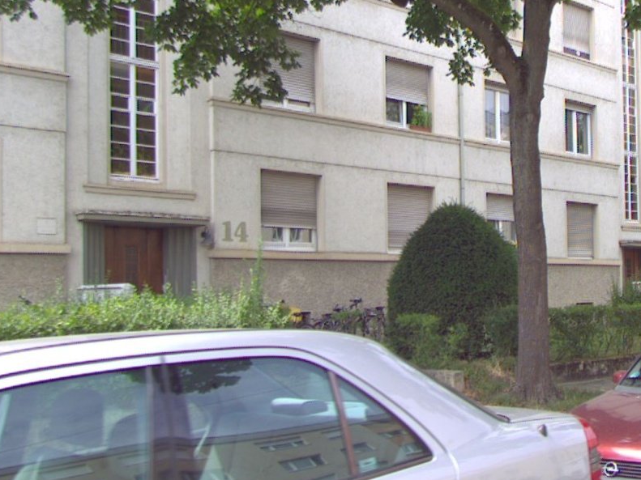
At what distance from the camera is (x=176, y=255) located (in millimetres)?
16495

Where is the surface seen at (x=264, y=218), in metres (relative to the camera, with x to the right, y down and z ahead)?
(-1.18, -0.43, 17.65)

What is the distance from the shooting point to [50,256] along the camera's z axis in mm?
14765

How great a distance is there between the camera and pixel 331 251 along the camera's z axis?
18260 millimetres

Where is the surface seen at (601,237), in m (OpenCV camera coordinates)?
(8.82, -0.08, 24.52)

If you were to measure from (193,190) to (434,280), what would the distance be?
563 centimetres

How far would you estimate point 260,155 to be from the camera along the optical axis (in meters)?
17.4

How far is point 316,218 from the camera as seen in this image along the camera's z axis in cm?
1839

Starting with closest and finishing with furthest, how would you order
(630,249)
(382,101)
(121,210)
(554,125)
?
1. (121,210)
2. (382,101)
3. (554,125)
4. (630,249)

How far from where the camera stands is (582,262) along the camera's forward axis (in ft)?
78.1

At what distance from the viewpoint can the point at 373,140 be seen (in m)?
19.3

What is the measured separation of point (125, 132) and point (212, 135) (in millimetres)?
1716

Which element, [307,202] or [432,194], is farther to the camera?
[432,194]

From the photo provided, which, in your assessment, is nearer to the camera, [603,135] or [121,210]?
[121,210]

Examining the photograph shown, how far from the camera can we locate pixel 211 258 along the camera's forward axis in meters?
16.7

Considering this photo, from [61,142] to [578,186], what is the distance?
50.1 feet

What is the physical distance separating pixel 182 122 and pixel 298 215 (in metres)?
3.21

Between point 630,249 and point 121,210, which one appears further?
point 630,249

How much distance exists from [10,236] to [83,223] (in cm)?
132

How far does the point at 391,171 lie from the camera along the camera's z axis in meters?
19.6

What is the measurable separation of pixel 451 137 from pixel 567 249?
5548 mm

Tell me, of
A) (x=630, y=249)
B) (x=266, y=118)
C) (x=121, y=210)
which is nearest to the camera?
(x=121, y=210)

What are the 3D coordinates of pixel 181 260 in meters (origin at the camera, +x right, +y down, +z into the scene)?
(-2.75, 0.40, 16.50)
